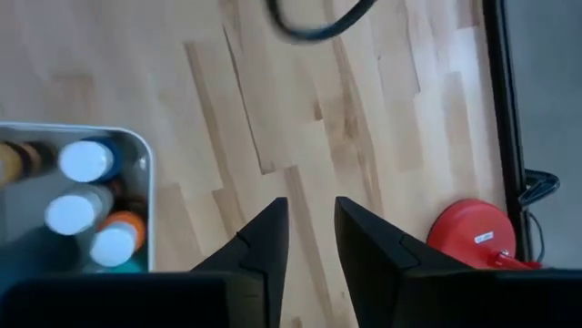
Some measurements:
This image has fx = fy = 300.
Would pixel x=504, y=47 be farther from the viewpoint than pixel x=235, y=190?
Yes.

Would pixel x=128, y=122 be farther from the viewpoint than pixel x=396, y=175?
No.

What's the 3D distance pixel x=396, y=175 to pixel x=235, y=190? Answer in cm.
21.0 cm.

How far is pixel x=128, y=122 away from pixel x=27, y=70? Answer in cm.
9.1 cm.

